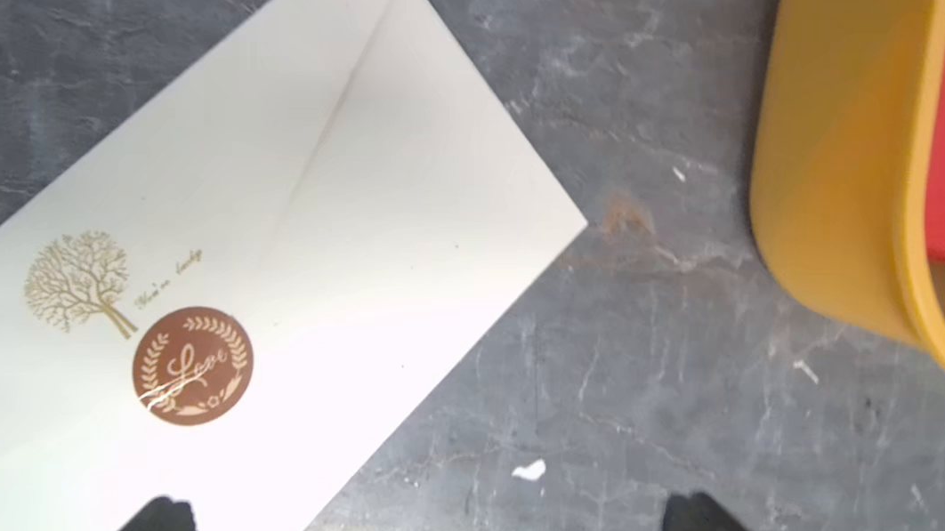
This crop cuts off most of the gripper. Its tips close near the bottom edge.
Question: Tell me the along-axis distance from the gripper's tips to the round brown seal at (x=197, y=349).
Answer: 6.2 cm from the fingertips.

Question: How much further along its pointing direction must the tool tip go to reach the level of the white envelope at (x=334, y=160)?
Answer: The white envelope at (x=334, y=160): 9.2 cm.

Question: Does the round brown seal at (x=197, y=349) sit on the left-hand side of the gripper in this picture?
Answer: yes

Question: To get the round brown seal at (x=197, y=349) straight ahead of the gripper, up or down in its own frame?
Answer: For pointing at the round brown seal at (x=197, y=349), the required vertical shift in the gripper's own frame is down.

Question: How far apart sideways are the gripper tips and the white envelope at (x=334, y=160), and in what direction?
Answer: For the white envelope at (x=334, y=160): 2.6 cm to the left.

